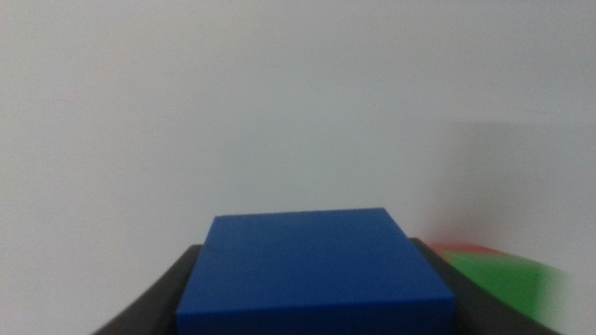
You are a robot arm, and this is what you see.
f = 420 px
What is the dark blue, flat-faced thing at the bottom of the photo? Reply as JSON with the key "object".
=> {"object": "block"}
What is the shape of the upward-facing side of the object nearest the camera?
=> Four-sided, roughly rectangular
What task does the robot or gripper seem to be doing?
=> Picking up or moving blocks
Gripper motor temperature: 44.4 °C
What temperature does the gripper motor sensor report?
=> 44.4 °C
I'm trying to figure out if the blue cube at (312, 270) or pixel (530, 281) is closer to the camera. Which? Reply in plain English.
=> Pretty sure it's the blue cube at (312, 270).
